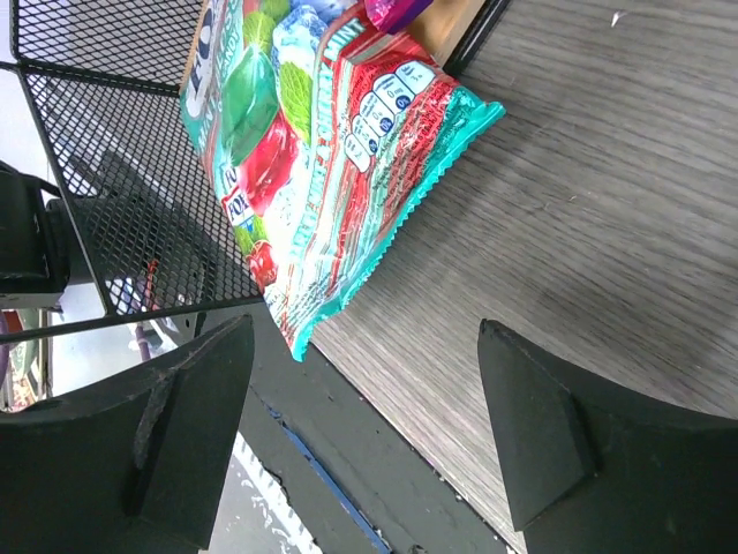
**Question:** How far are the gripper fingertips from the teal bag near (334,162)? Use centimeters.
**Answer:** 5.7 cm

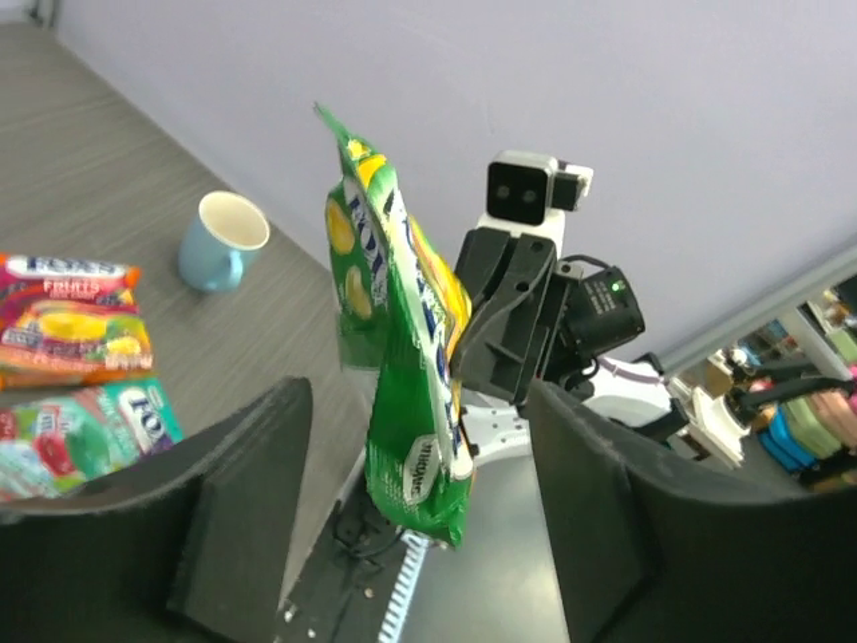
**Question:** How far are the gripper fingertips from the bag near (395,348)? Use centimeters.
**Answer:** 1.5 cm

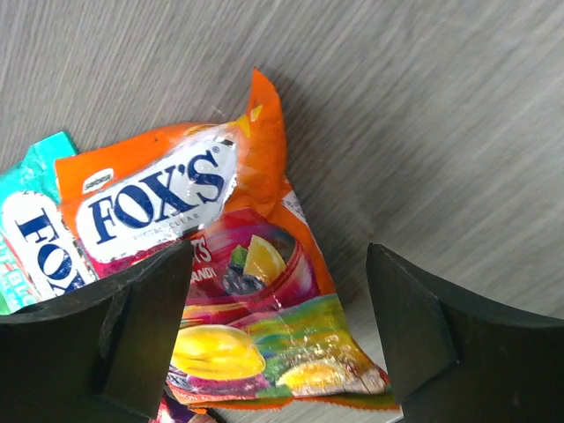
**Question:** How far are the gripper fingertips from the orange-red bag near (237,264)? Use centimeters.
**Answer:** 2.2 cm

